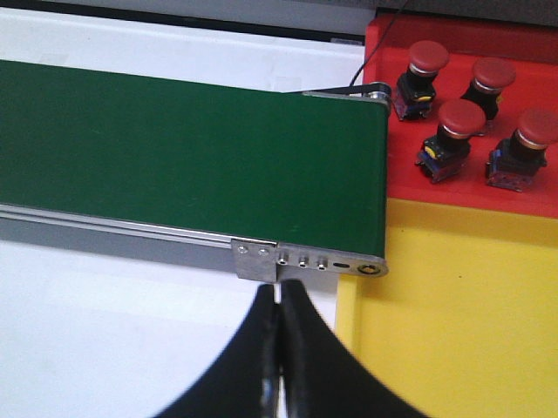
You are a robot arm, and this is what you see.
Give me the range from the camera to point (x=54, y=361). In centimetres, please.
approx. 33.2 cm
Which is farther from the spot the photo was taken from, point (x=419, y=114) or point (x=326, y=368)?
point (x=419, y=114)
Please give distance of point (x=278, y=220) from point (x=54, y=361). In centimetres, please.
approx. 20.4 cm
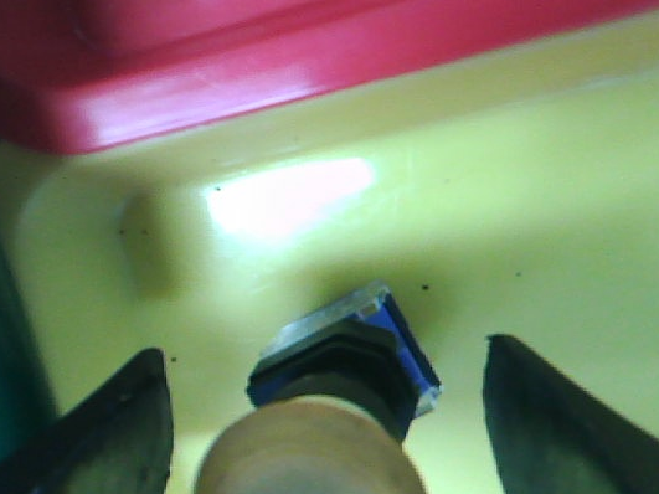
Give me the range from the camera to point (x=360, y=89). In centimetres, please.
approx. 12.6 cm
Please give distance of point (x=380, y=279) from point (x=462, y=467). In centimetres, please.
approx. 5.7 cm
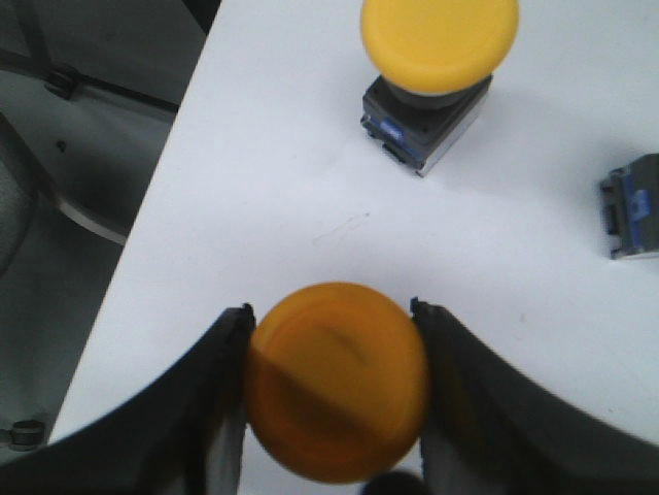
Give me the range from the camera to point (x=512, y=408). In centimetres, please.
approx. 7.5 cm
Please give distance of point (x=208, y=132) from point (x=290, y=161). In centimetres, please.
approx. 3.7 cm
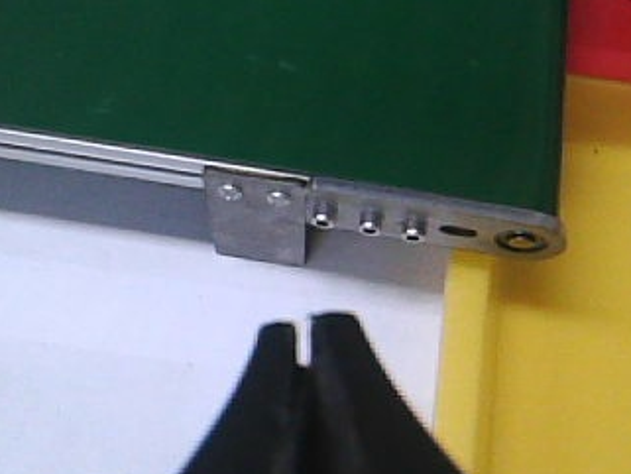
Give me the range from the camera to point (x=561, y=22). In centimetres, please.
approx. 32.7 cm
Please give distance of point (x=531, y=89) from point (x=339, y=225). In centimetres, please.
approx. 7.7 cm
